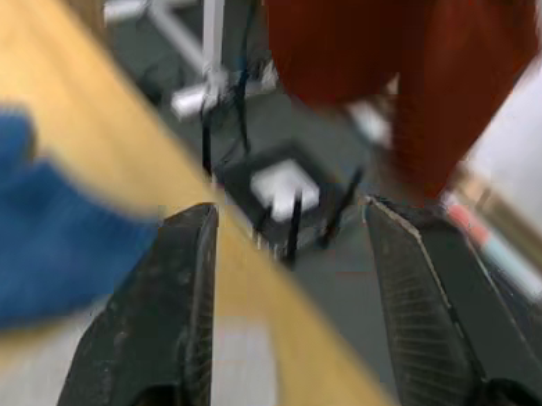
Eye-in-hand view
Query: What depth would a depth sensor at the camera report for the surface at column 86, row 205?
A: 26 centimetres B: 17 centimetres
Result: A: 26 centimetres
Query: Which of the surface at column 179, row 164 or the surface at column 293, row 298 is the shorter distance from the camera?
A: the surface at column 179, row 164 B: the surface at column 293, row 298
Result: B: the surface at column 293, row 298
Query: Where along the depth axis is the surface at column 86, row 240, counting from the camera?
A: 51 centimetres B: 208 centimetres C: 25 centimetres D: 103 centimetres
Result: C: 25 centimetres
